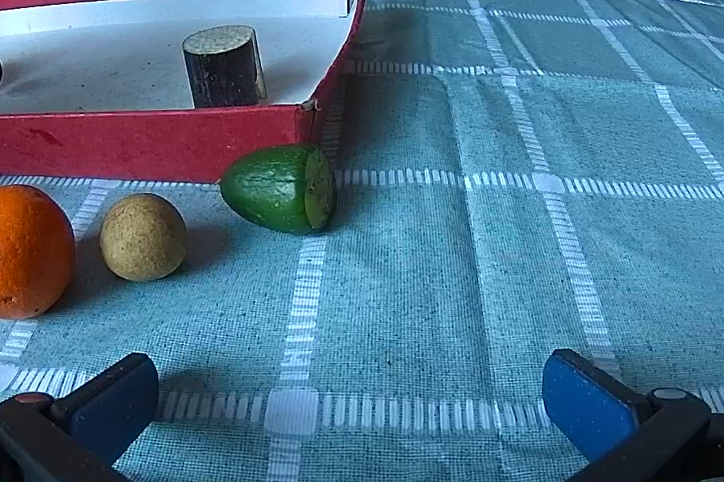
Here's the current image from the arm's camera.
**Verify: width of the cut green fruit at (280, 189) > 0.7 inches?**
Yes.

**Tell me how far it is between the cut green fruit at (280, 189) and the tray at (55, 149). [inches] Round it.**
4

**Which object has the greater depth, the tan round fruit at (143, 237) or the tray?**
tray

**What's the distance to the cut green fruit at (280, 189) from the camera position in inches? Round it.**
8

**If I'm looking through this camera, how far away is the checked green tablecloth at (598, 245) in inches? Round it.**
8

